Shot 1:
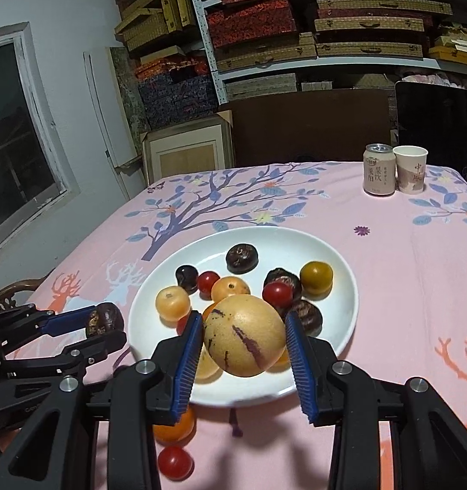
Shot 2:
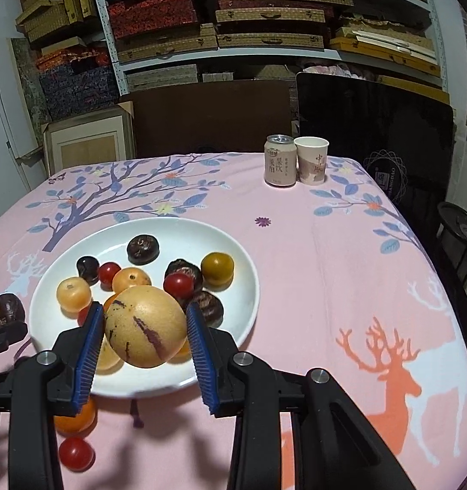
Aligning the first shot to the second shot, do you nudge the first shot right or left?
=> left
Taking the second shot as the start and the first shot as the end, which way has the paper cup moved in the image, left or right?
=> right
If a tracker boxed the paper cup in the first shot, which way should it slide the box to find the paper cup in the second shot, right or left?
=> left
